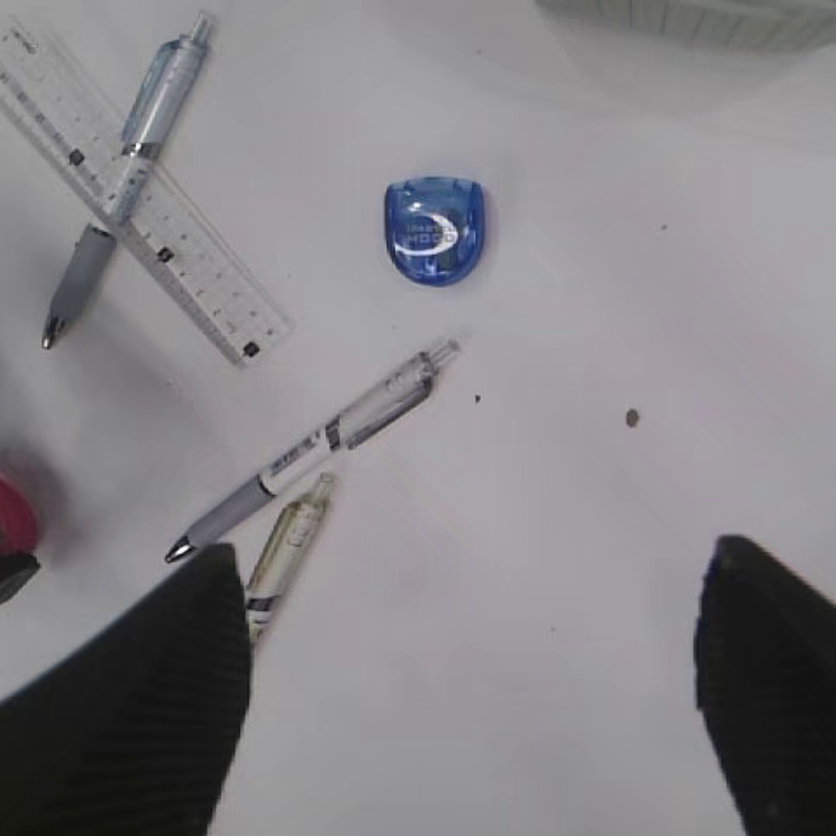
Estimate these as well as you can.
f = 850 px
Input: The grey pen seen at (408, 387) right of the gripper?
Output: No
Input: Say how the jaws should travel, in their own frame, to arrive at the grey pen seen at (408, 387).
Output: Shift 1.9 centimetres to the left, 6.5 centimetres down and 20.3 centimetres forward.
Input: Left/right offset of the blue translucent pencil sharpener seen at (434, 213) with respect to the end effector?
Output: 0.8 centimetres to the left, more or less.
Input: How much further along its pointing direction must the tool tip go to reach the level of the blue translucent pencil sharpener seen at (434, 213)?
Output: 21.3 centimetres ahead.
